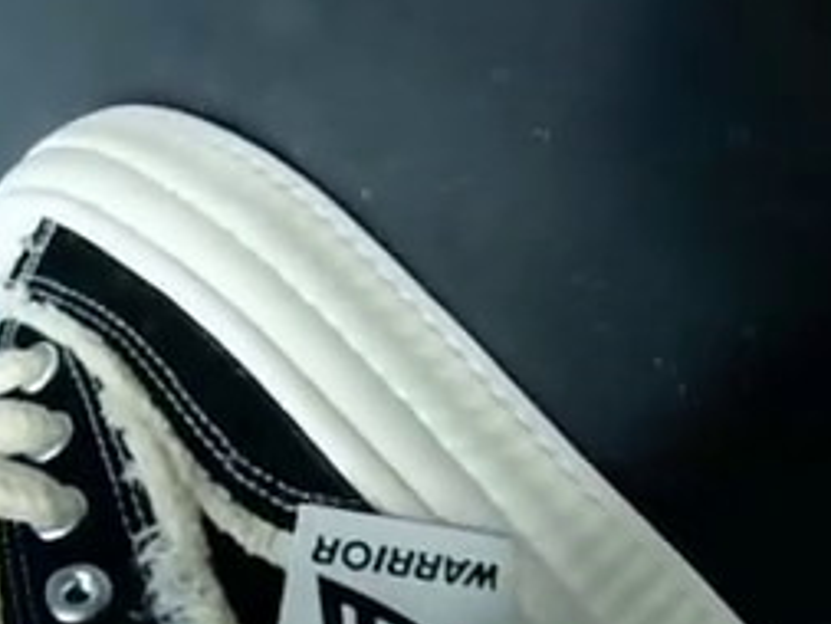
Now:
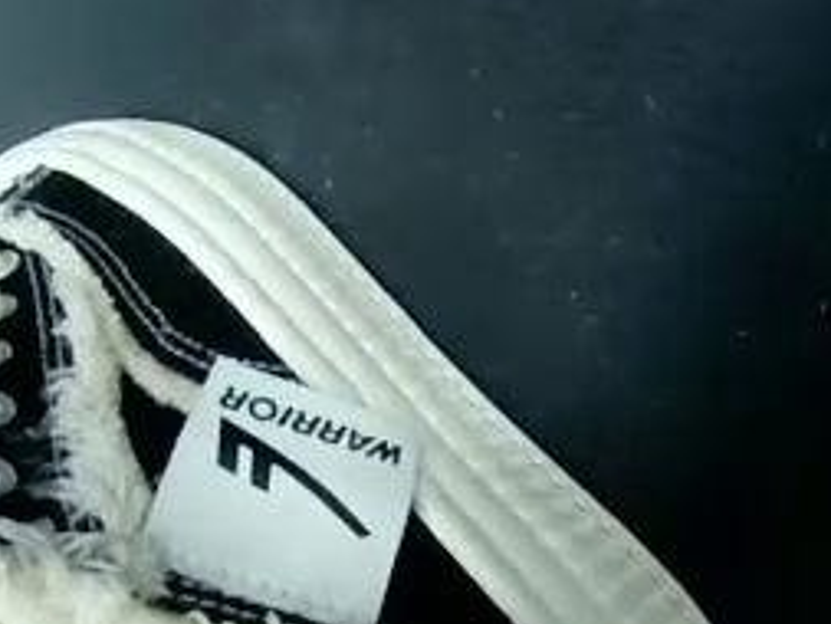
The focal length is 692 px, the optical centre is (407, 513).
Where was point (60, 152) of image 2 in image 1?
[65, 201]
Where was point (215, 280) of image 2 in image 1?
[269, 380]
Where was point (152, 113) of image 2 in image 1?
[154, 97]
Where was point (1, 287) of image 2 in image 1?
[49, 401]
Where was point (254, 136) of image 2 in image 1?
[266, 130]
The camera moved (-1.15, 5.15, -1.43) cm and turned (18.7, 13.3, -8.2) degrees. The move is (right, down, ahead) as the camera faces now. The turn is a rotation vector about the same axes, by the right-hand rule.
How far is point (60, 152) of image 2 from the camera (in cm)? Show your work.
Same point in image 1: (65, 201)
Lens distortion: too large to triangulate
Depth by eye ≈ 13.8 cm
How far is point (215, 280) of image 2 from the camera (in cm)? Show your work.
Same point in image 1: (269, 380)
Lens distortion: too large to triangulate
Depth by eye ≈ 11.8 cm
